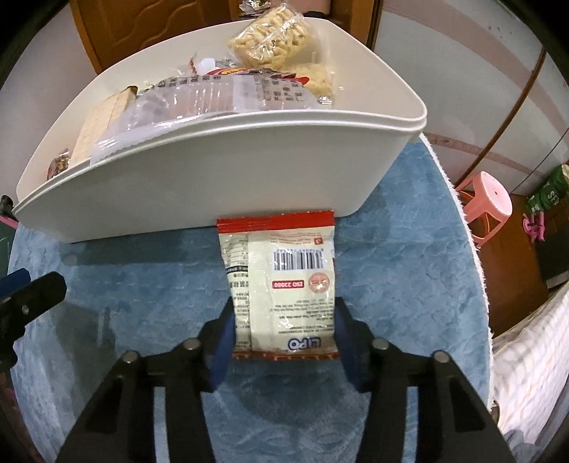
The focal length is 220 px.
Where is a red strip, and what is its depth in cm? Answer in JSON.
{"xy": [315, 219], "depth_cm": 12.3}
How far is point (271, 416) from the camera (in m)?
0.094
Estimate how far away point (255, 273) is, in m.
0.112
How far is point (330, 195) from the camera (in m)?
0.113
